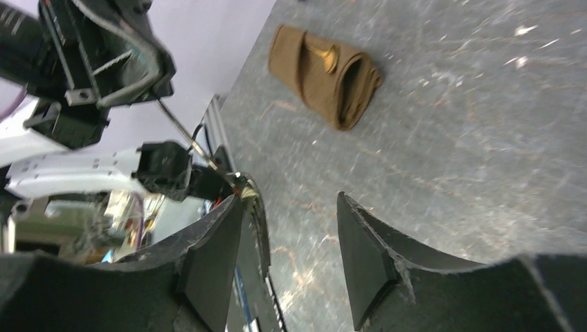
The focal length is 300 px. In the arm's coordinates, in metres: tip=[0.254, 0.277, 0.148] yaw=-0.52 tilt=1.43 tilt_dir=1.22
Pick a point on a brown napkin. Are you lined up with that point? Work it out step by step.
Brown napkin: pixel (322, 68)
Where the gripper would land, going straight down: (432, 239)
Gap right in the picture ≈ -0.088 m
Gap up in the picture ≈ 0.233 m
Picture right, in the arm's axes = (cos(yaw), sin(yaw)) = (cos(-0.52), sin(-0.52)) = (0.868, -0.497)
Picture up, in the arm's axes = (-sin(yaw), cos(yaw)) = (0.497, 0.868)
Move = gap right · picture right + gap up · picture up = -0.088 · (0.868, -0.497) + 0.233 · (0.497, 0.868) = (0.039, 0.246) m
Goal = tip + move = (0.254, 0.277) + (0.039, 0.246) = (0.293, 0.523) m
Distance to move = √(0.039² + 0.246²) = 0.249 m
Lined up (within 0.02 m)? 0.249 ≥ 0.02, so no
